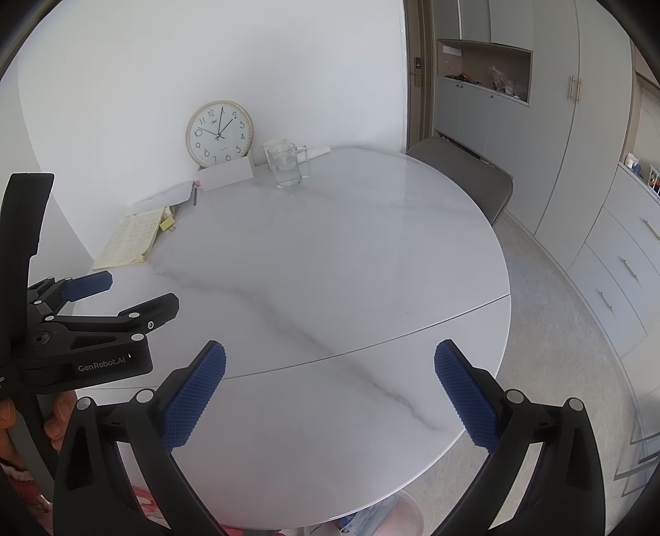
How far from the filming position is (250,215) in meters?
0.657

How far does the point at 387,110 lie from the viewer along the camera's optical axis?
2.839 ft

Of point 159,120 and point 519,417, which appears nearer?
point 519,417

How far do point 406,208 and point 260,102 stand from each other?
629mm

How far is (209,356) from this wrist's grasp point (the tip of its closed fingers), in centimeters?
6.2

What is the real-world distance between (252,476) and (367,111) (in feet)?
3.686

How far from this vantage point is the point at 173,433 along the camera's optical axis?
0.202ft

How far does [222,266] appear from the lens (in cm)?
53.4

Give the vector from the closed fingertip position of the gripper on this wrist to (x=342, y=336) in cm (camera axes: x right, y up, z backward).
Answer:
(1.9, -6.7, -26.8)

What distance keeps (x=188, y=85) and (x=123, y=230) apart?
21.59 inches

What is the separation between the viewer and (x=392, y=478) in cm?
24.1

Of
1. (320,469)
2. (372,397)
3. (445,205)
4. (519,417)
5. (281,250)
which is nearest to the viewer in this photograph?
(519,417)

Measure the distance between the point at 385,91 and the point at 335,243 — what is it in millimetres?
729

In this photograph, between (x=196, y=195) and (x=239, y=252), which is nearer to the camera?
(x=239, y=252)

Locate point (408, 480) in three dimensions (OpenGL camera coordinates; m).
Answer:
(0.103, -0.270, -0.235)

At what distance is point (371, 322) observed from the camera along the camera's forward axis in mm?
408

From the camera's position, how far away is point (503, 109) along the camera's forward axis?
1.335m

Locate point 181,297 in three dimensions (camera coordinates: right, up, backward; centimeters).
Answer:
(-32.0, -5.4, -48.4)

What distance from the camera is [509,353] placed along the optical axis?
1019mm

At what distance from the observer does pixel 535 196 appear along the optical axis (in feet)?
4.521

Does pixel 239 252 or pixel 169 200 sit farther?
pixel 169 200

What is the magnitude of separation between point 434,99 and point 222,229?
105.22 inches

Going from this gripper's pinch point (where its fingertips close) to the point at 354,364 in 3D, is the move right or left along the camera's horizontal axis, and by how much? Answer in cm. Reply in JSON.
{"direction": "right", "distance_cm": 3.7}

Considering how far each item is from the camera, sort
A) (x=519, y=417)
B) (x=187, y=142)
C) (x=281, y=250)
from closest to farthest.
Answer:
1. (x=519, y=417)
2. (x=281, y=250)
3. (x=187, y=142)

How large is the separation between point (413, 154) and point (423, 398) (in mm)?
824

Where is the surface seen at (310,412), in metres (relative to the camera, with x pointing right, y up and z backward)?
(-0.026, -0.197, -0.318)

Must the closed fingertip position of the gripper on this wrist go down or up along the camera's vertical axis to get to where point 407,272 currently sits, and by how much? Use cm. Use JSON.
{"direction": "up", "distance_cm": 3.6}
